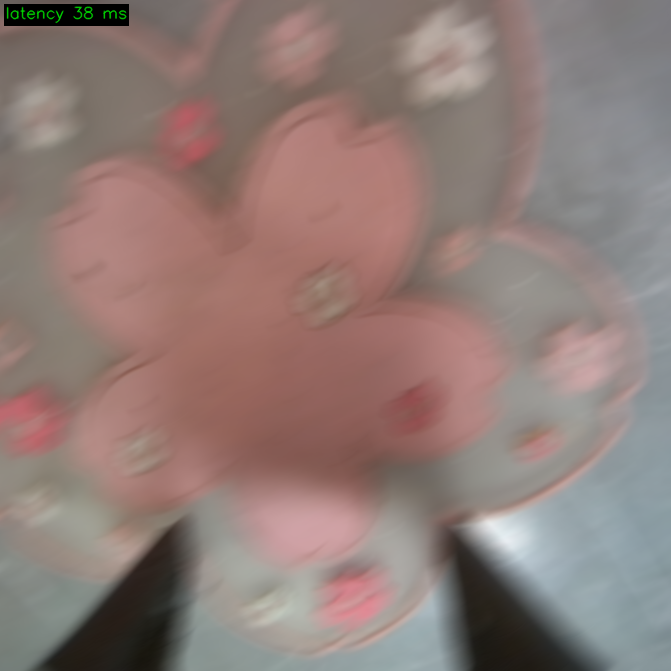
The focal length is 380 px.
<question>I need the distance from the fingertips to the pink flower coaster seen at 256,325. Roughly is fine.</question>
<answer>About 5 cm.</answer>
